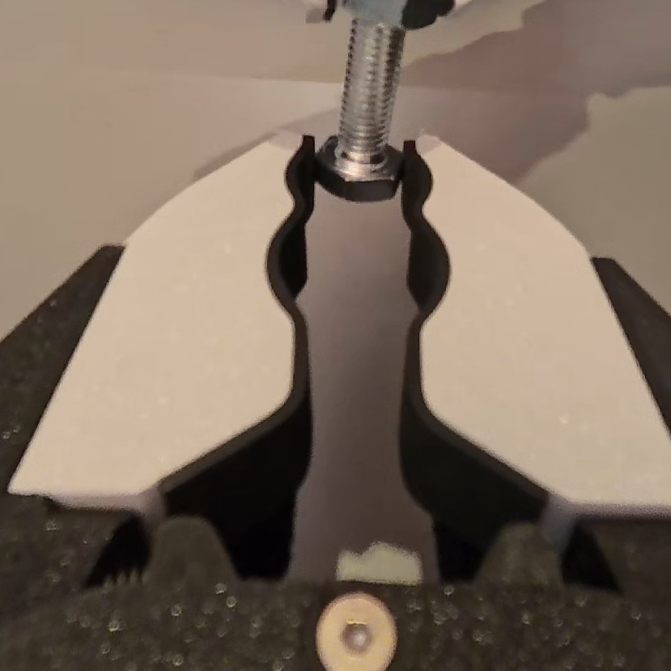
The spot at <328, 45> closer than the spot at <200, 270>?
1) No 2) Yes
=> 1
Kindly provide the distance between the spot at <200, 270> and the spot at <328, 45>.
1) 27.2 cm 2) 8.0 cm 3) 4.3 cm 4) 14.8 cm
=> 1
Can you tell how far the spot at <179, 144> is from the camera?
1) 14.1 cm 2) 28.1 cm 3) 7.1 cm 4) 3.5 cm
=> 2
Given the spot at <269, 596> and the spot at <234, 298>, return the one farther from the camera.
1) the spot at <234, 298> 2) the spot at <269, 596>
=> 1
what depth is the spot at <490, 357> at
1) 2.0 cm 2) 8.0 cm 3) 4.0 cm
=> 2
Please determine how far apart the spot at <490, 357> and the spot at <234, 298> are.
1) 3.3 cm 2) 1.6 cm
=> 1
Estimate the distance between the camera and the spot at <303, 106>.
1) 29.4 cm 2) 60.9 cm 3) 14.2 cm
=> 1
